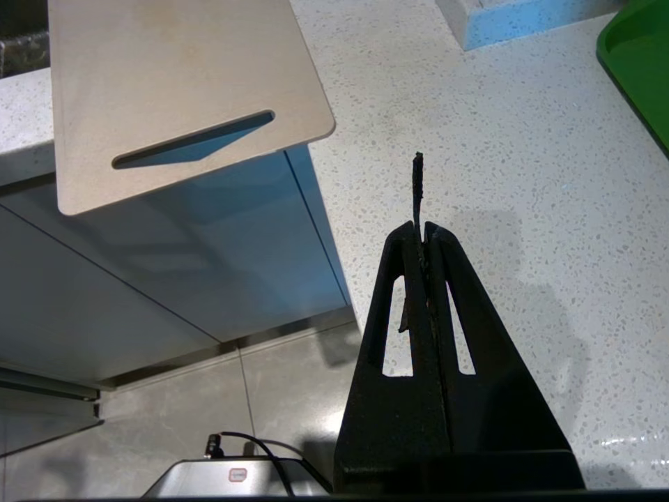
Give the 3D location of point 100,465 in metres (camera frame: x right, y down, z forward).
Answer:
(-0.562, 0.518, 1.127)

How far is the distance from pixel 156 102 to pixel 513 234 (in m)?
0.367

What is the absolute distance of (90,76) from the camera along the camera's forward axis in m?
0.490

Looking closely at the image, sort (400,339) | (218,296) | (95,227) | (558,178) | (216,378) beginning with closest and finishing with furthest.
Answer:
1. (400,339)
2. (558,178)
3. (95,227)
4. (218,296)
5. (216,378)

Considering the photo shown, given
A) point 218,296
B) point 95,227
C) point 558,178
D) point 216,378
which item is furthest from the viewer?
point 216,378

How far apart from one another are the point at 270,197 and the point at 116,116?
21.9 centimetres

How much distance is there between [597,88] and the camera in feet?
1.315

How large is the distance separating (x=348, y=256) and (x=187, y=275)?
48.5 cm

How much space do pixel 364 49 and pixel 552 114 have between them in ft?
0.660

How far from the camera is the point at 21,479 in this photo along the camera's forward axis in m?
1.139

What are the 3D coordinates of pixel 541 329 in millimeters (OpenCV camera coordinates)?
(156, 59, 323)

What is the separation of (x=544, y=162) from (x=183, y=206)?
444 millimetres

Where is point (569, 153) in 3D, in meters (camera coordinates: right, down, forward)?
(0.208, -0.087, 0.377)

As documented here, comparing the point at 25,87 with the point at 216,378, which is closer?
the point at 25,87

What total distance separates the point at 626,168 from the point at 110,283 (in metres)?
0.723

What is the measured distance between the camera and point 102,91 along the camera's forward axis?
0.479m

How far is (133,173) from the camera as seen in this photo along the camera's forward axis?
430 millimetres

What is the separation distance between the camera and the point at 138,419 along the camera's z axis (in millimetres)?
1174

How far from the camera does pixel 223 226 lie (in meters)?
0.670

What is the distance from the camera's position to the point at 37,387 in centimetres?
103.1

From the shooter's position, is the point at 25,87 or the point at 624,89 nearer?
the point at 624,89

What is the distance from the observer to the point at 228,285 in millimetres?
847

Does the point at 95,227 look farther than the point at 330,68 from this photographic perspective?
Yes
